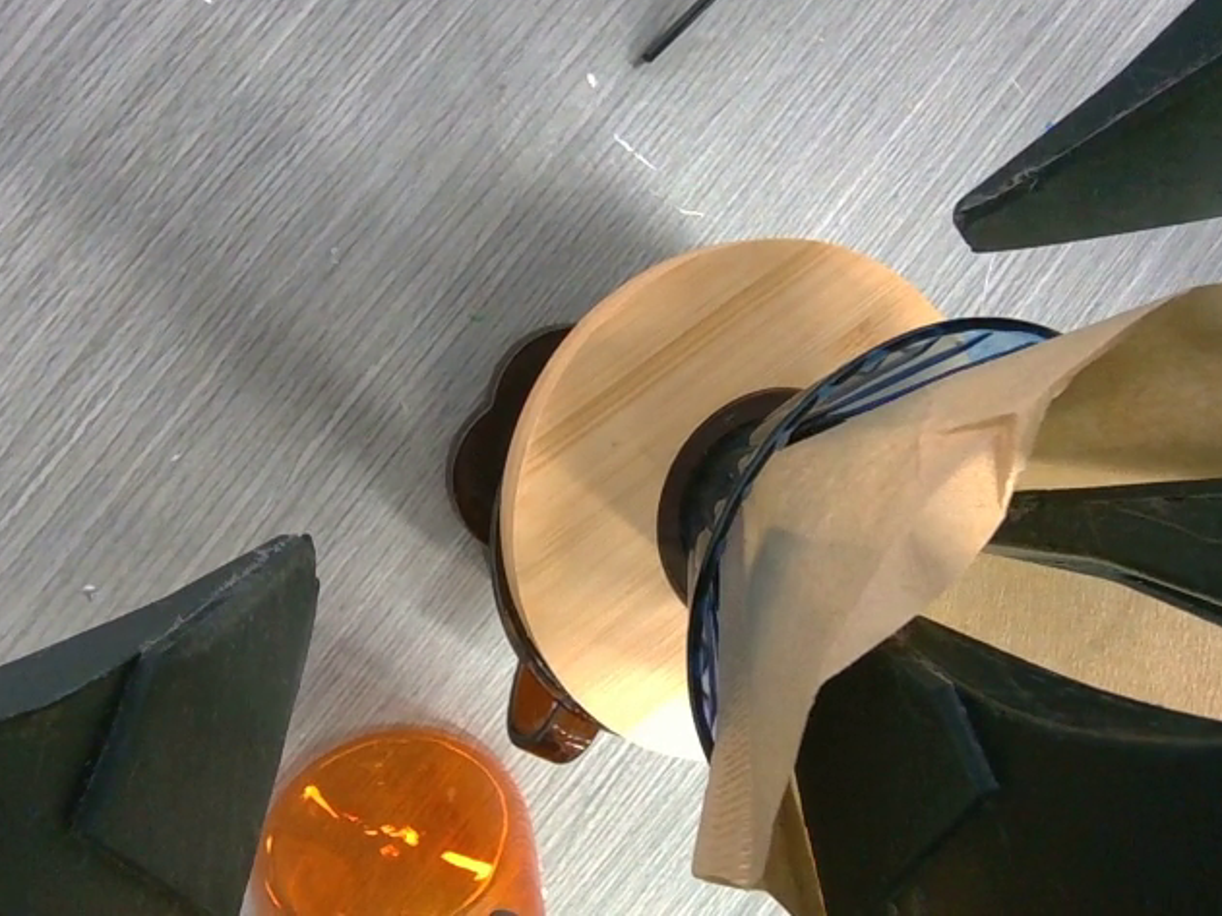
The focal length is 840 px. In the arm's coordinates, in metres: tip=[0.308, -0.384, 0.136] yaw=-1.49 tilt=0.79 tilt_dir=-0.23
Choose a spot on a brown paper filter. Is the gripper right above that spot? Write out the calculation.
Brown paper filter: pixel (1174, 394)
Where the gripper would land: (506, 531)
Offset right in the image ≈ 0.076 m
Offset up in the image ≈ 0.030 m
Image right, in the arm's axes = (cos(yaw), sin(yaw)) = (cos(-1.49), sin(-1.49)) = (0.081, -0.997)
Image up, in the arm's axes = (-sin(yaw), cos(yaw)) = (0.997, 0.081)
Move = offset right × image right + offset up × image up = 0.076 × (0.081, -0.997) + 0.030 × (0.997, 0.081) = (0.036, -0.073) m
Goal = tip + move = (0.308, -0.384) + (0.036, -0.073) = (0.344, -0.457) m
Length of the move = √(0.036² + (-0.073)²) = 0.081 m
Lined up (within 0.02 m)? 0.081 ≥ 0.02, so no
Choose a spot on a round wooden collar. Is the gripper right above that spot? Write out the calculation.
Round wooden collar: pixel (752, 314)
Where the gripper would land: (506, 531)
Offset right in the image ≈ 0.054 m
Offset up in the image ≈ 0.044 m
Image right, in the arm's axes = (cos(yaw), sin(yaw)) = (cos(-1.49), sin(-1.49)) = (0.081, -0.997)
Image up, in the arm's axes = (-sin(yaw), cos(yaw)) = (0.997, 0.081)
Move = offset right × image right + offset up × image up = 0.054 × (0.081, -0.997) + 0.044 × (0.997, 0.081) = (0.048, -0.050) m
Goal = tip + move = (0.308, -0.384) + (0.048, -0.050) = (0.356, -0.434) m
Length of the move = √(0.048² + (-0.050)²) = 0.069 m
Lined up (within 0.02 m)? 0.069 ≥ 0.02, so no
